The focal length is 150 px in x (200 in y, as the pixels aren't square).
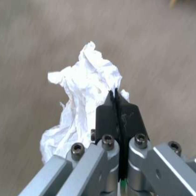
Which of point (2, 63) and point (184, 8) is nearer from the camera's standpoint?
point (2, 63)

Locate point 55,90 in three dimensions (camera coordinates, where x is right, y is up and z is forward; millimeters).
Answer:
(-159, 22, 571)

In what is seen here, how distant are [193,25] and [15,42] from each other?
1.079 meters

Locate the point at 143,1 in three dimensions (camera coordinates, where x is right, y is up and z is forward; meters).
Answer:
(0.359, 0.570, 1.185)

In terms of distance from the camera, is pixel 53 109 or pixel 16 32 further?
pixel 16 32

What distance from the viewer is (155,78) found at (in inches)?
25.94

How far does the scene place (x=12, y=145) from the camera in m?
0.436

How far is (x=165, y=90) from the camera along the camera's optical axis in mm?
621

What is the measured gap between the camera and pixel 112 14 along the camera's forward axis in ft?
3.246

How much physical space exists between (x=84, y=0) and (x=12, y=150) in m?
0.931

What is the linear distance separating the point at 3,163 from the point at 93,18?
2.478 feet

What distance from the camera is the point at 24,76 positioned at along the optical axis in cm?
59.9

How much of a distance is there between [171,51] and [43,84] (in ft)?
2.144

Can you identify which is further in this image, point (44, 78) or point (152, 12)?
point (152, 12)

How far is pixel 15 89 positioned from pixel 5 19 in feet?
1.500

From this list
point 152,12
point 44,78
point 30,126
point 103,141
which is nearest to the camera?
point 103,141

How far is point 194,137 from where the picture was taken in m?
0.501

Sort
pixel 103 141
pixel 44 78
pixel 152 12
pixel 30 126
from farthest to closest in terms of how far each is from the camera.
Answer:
pixel 152 12 → pixel 44 78 → pixel 30 126 → pixel 103 141

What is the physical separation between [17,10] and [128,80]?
29.20 inches

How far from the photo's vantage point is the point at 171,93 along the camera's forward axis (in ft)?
2.014

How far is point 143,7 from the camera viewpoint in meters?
1.104

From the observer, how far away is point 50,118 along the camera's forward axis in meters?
0.500

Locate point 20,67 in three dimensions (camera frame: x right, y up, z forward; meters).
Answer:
(-0.316, 0.092, 0.625)
